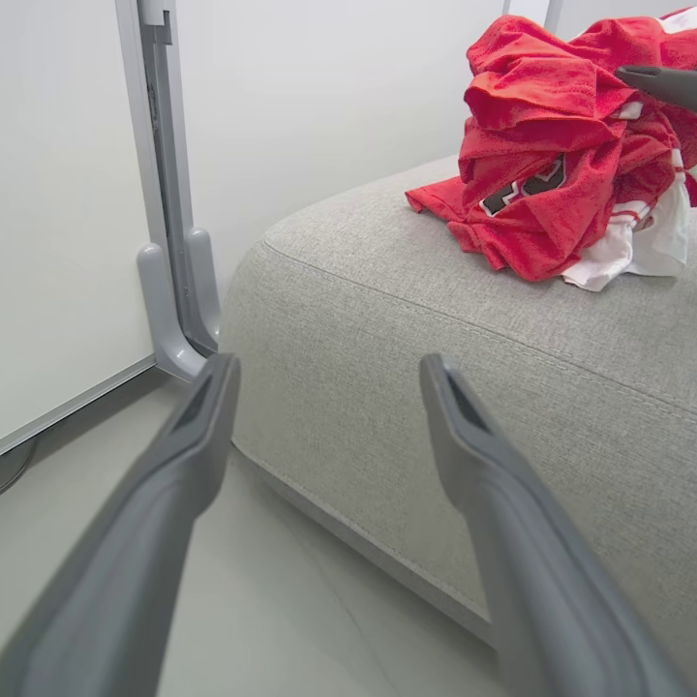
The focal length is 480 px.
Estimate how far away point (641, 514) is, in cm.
25.6
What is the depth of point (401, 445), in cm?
34.4
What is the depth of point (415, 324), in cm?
32.5
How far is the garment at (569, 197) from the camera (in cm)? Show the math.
True size ≈ 15.6 cm
Edge pixels: (568, 42), (570, 282)
Apparent size = √((570 - 568)² + (282 - 42)²) = 240 px
Depth = focal length × true size / apparent size = 480 × 15.6 / 240 = 31.2 cm
